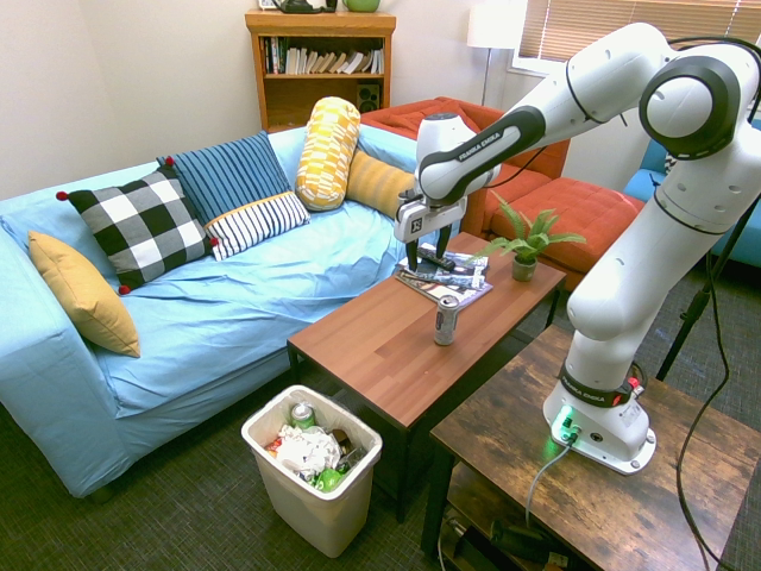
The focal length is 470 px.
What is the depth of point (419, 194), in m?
1.000
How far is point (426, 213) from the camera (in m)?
1.023
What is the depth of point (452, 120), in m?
0.907
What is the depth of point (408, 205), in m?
0.992
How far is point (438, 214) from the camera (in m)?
1.048
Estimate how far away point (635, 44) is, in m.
0.621
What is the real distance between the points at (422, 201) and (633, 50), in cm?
46.9
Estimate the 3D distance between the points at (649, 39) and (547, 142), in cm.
18.1
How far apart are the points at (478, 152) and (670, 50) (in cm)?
28.5
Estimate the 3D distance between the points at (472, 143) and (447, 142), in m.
0.143
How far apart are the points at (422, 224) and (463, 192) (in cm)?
20.0
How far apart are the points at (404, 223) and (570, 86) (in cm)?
40.9
